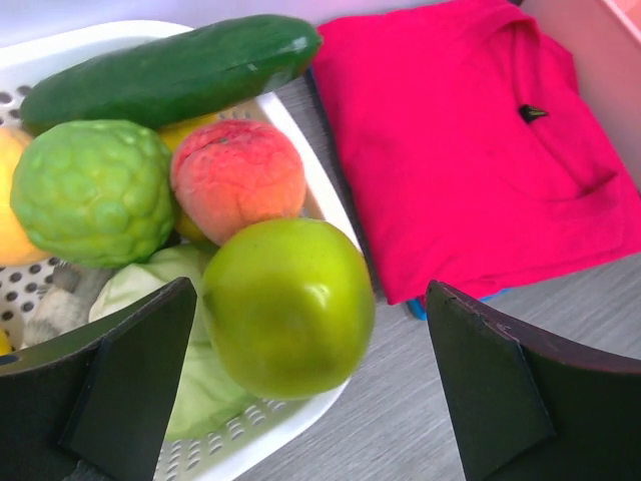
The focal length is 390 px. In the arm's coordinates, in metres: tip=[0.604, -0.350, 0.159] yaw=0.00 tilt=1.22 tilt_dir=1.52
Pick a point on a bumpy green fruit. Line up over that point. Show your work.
Bumpy green fruit: pixel (93, 191)
Spot straight below the gripper: (312, 290)
Gap right in the image ~ -0.089 m
Gap up in the image ~ 0.040 m
Image right, in the arm's axes = (cos(yaw), sin(yaw)) = (cos(0.00), sin(0.00)) = (1.000, 0.000)
Image up, in the arm's axes = (-sin(yaw), cos(yaw)) = (0.000, 1.000)
Move = gap right * image right + gap up * image up = -0.089 * (1.000, 0.000) + 0.040 * (0.000, 1.000) = (-0.089, 0.040) m
Target = tip + move = (0.604, -0.350) + (-0.089, 0.040) = (0.515, -0.310) m
Distance to move = sqrt((-0.089)**2 + 0.040**2) = 0.098 m
Lined up already (within 0.02 m)? 0.098 >= 0.02, so no
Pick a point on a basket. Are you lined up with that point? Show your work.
Basket: pixel (319, 182)
Spot straight below the gripper: (312, 290)
Gap right in the image ~ 0.008 m
Gap up in the image ~ 0.063 m
Image right, in the arm's axes = (cos(yaw), sin(yaw)) = (cos(0.00), sin(0.00)) = (1.000, 0.000)
Image up, in the arm's axes = (-sin(yaw), cos(yaw)) = (0.000, 1.000)
Move = gap right * image right + gap up * image up = 0.008 * (1.000, 0.000) + 0.063 * (0.000, 1.000) = (0.008, 0.063) m
Target = tip + move = (0.604, -0.350) + (0.008, 0.063) = (0.612, -0.287) m
Distance to move = sqrt(0.008**2 + 0.063**2) = 0.064 m
Lined up (within 0.02 m)? 0.064 >= 0.02, so no
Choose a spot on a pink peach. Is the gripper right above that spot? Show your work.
Pink peach: pixel (237, 175)
Spot straight below the gripper: (312, 290)
Gap right in the image ~ -0.031 m
Gap up in the image ~ 0.050 m
Image right, in the arm's axes = (cos(yaw), sin(yaw)) = (cos(0.00), sin(0.00)) = (1.000, 0.000)
Image up, in the arm's axes = (-sin(yaw), cos(yaw)) = (0.000, 1.000)
Move = gap right * image right + gap up * image up = -0.031 * (1.000, 0.000) + 0.050 * (0.000, 1.000) = (-0.031, 0.050) m
Target = tip + move = (0.604, -0.350) + (-0.031, 0.050) = (0.573, -0.300) m
Distance to move = sqrt((-0.031)**2 + 0.050**2) = 0.059 m
Lined up (within 0.02 m)? 0.059 >= 0.02, so no
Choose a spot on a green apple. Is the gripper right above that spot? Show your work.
Green apple: pixel (288, 306)
Spot straight below the gripper: (312, 290)
Gap right in the image ~ -0.010 m
Gap up in the image ~ -0.009 m
Image right, in the arm's axes = (cos(yaw), sin(yaw)) = (cos(0.00), sin(0.00)) = (1.000, 0.000)
Image up, in the arm's axes = (-sin(yaw), cos(yaw)) = (0.000, 1.000)
Move = gap right * image right + gap up * image up = -0.010 * (1.000, 0.000) + (-0.009) * (0.000, 1.000) = (-0.010, -0.009) m
Target = tip + move = (0.604, -0.350) + (-0.010, -0.009) = (0.594, -0.359) m
Distance to move = sqrt((-0.010)**2 + (-0.009)**2) = 0.013 m
Lined up (within 0.02 m)? 0.013 < 0.02, so yes
